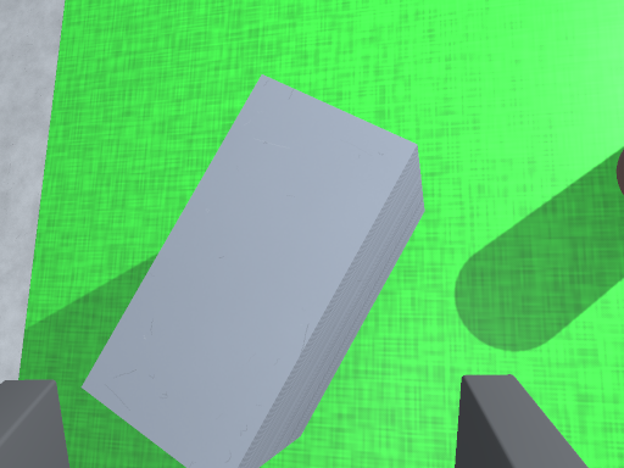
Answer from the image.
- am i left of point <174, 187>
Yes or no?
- no
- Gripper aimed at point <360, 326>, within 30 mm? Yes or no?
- no
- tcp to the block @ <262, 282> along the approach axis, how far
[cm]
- 7.3 cm
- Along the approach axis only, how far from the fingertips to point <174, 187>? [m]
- 0.190 m
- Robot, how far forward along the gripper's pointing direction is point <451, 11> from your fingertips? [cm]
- 19.4 cm
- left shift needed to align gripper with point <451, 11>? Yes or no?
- no
